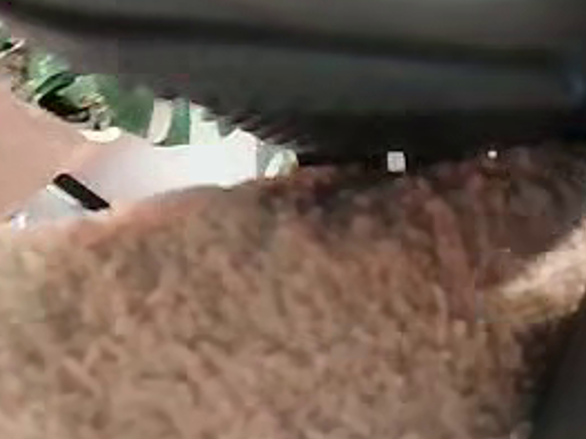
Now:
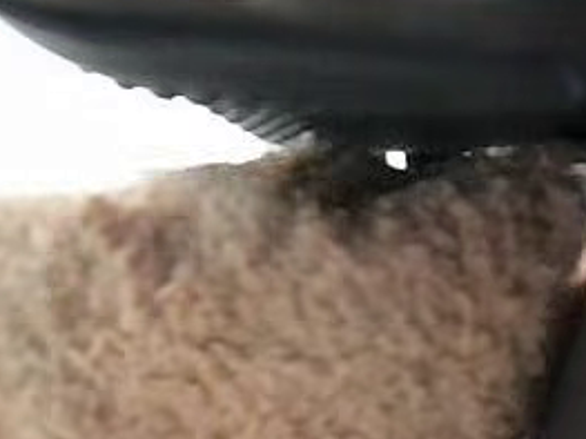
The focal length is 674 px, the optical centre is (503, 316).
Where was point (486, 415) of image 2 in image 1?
moved
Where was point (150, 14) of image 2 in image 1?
on the gripper
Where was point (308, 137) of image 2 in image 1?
on the gripper
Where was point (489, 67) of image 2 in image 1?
on the gripper
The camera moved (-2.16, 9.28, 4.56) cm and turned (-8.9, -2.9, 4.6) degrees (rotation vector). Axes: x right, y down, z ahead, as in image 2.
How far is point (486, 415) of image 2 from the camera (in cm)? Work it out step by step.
Same point in image 1: it moved, so can't triangulate
Depth by eye ≈ 8.2 cm
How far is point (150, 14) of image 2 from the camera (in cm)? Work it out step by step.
Same point in image 1: it moves with the camera, so can't triangulate
Depth by eye ≈ 5.5 cm
